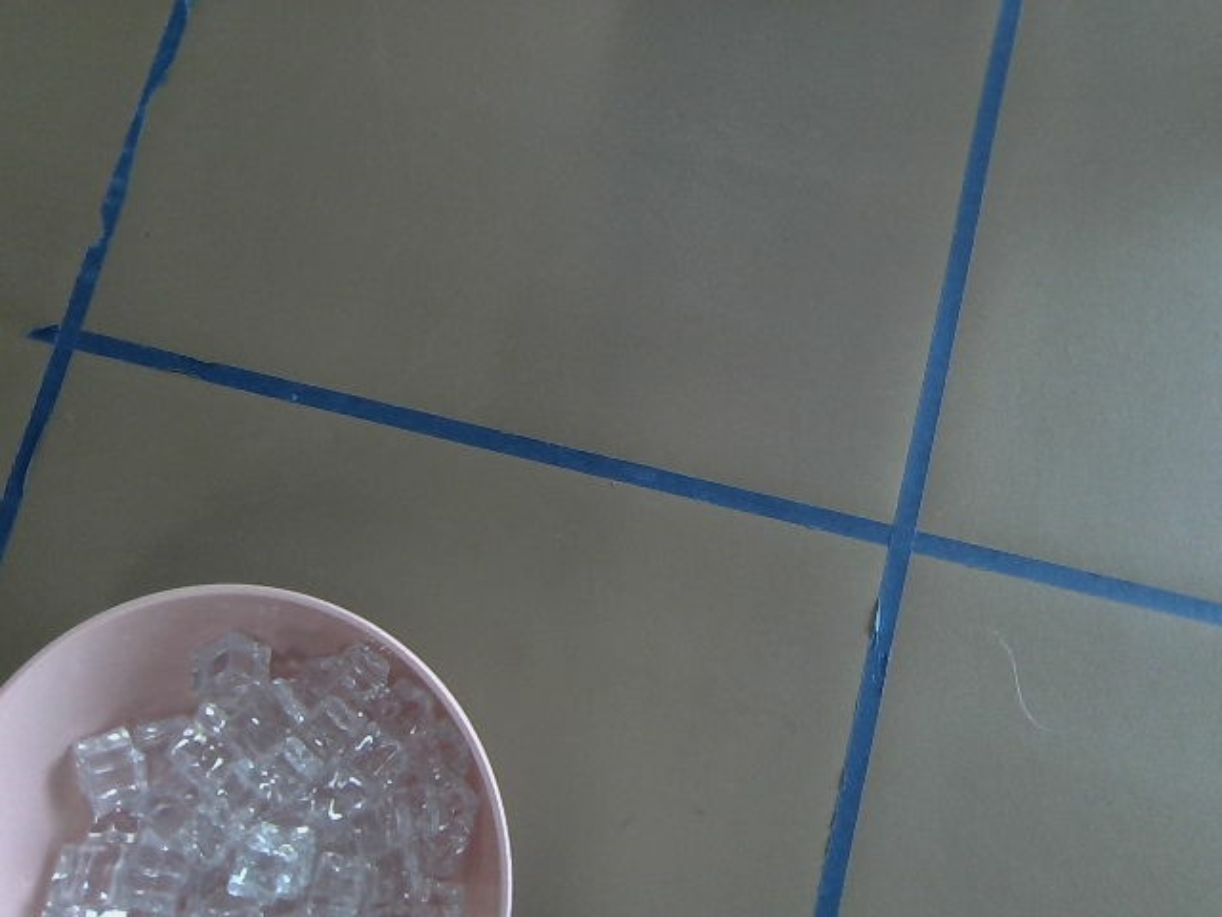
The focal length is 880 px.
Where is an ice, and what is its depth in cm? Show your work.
Position in the image: (111, 774)
Edges: (99, 735), (124, 807)
Size in the image = √((124 − 99)² + (807 − 735)²) = 76 px
Actual size ≈ 3.0 cm
Depth = focal length × actual size ÷ size in the image = 880 × 3.0 ÷ 76 = 34.7 cm
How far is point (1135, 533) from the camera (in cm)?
40.3
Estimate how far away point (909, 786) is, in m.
0.389
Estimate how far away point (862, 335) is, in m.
0.416
